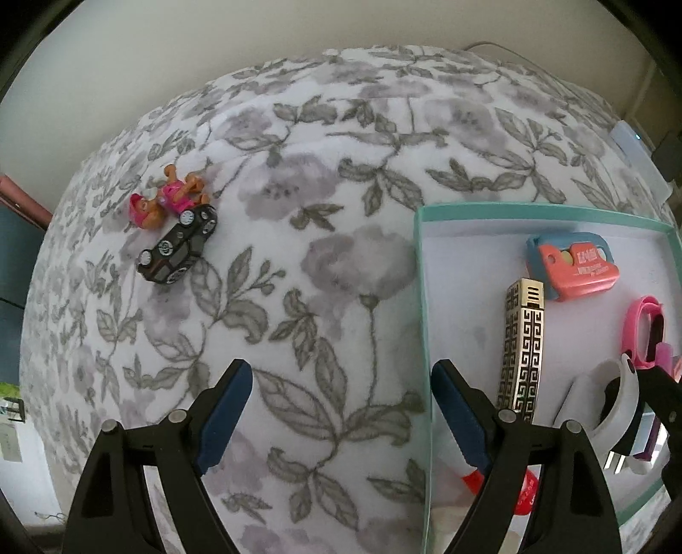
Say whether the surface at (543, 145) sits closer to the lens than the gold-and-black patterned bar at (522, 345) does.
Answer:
nope
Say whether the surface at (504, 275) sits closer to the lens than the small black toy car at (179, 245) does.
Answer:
yep
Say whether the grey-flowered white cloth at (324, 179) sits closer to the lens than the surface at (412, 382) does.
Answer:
nope
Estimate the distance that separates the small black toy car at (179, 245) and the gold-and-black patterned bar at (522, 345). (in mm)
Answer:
Just about 207 millimetres.
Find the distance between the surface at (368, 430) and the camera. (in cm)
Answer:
It's about 12 centimetres away.
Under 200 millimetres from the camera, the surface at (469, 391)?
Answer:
yep
